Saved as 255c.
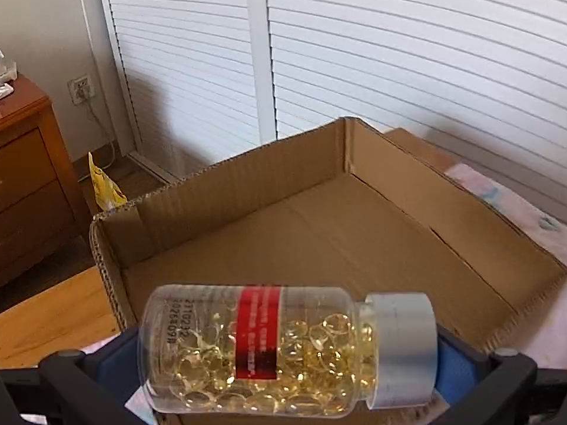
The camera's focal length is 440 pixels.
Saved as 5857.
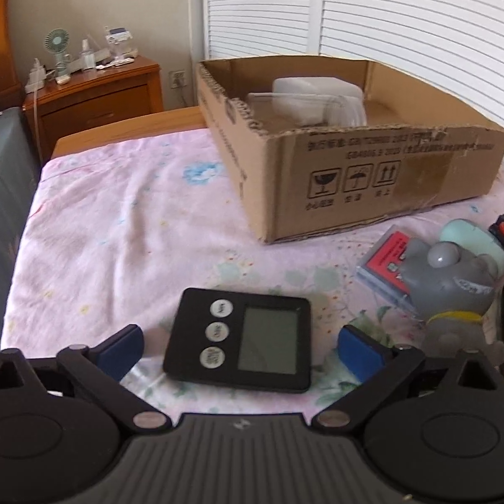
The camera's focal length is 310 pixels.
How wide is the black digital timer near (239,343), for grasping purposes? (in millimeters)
68 millimeters.
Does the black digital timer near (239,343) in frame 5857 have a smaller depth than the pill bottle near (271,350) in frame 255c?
Nope.
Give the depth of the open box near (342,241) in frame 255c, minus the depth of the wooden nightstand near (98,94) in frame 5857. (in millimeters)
-471 millimeters.
